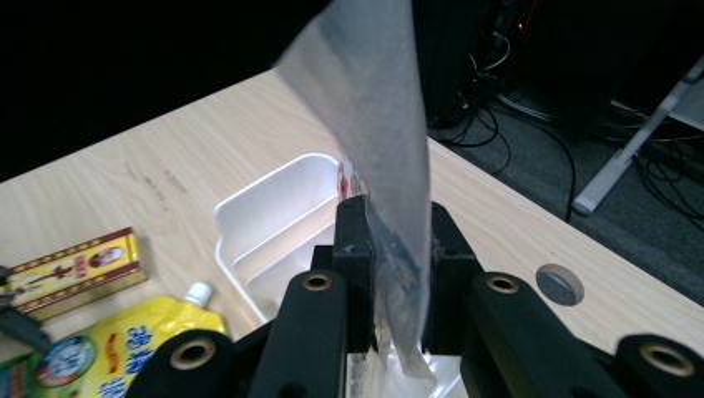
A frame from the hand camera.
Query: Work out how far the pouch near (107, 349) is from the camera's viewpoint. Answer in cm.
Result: 31.4 cm
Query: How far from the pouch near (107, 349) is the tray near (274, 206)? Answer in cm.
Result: 19.2 cm
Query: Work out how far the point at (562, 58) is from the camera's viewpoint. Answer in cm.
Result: 140.7 cm
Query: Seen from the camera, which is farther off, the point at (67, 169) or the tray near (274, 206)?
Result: The point at (67, 169)
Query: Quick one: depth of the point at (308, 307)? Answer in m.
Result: 0.062 m
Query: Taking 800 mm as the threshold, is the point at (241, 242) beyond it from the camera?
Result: Nope
